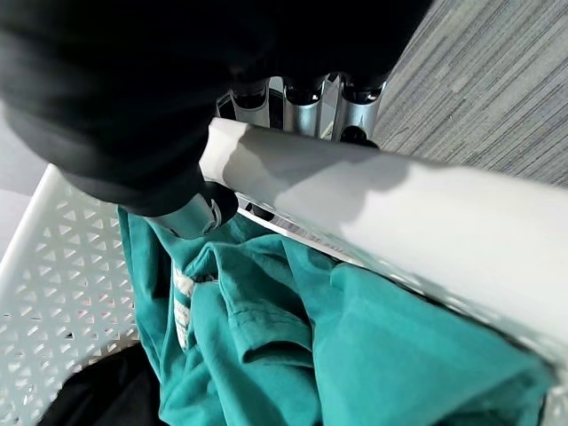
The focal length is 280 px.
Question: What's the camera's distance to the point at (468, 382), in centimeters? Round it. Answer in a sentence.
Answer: The depth of the point at (468, 382) is 7 cm.

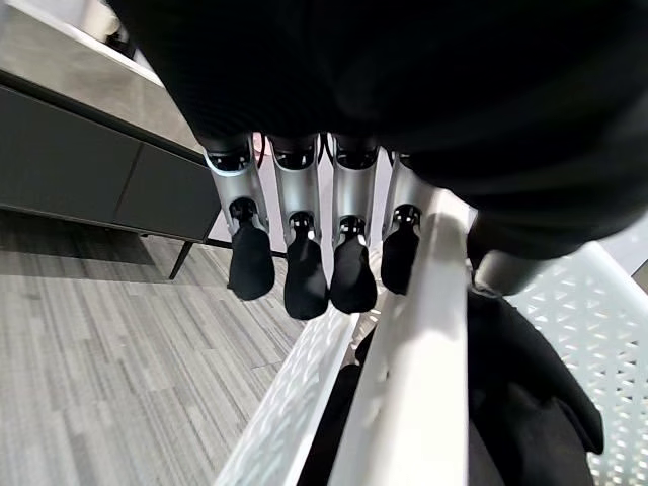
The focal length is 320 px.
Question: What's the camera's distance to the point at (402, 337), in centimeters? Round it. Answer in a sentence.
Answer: The depth of the point at (402, 337) is 8 cm.

